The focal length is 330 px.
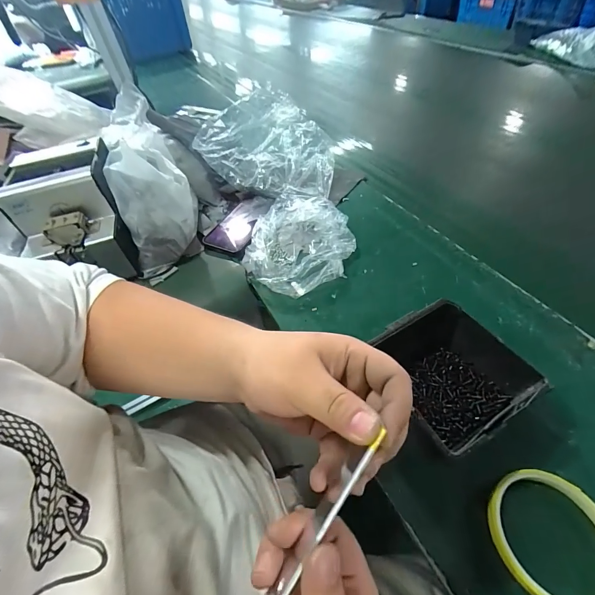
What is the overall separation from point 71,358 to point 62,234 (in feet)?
0.779

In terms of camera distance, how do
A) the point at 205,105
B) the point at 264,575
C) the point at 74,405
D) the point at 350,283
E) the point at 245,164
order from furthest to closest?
the point at 205,105
the point at 245,164
the point at 350,283
the point at 74,405
the point at 264,575

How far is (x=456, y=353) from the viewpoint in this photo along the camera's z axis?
0.362 m

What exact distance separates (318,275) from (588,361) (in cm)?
31.2

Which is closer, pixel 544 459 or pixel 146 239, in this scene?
pixel 544 459

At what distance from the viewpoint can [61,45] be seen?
1649 mm

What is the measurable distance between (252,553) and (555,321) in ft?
1.326

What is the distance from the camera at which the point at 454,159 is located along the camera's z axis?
5.214 feet

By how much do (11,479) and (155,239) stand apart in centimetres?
34.5

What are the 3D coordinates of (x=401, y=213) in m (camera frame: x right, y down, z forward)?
(0.172, -0.141, 0.537)

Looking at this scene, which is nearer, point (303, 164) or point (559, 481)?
point (559, 481)

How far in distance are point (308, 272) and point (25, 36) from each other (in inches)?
91.15

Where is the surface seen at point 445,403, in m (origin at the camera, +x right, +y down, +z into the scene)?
(0.145, 0.102, 0.329)

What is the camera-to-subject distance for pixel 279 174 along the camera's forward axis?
2.004 ft

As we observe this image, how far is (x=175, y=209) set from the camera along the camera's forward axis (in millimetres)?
492

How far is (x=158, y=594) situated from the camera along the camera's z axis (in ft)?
0.731

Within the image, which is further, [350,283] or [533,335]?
[350,283]

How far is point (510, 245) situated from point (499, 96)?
0.581 m

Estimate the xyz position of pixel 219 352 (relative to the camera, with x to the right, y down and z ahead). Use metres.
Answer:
(-0.059, 0.041, 0.251)

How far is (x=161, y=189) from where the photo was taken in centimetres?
46.8

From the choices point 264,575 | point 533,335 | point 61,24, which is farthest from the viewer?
point 61,24

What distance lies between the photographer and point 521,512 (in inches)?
11.03

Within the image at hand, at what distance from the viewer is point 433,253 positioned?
0.475m
